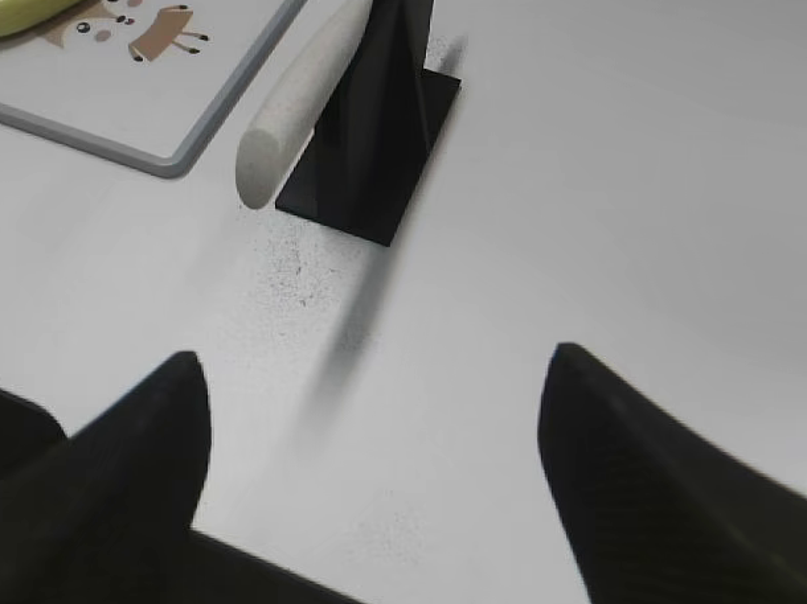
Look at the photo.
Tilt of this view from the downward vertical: 28 degrees
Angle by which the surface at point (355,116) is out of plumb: 1 degree
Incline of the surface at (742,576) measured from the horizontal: 83 degrees
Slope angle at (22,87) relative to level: 0 degrees
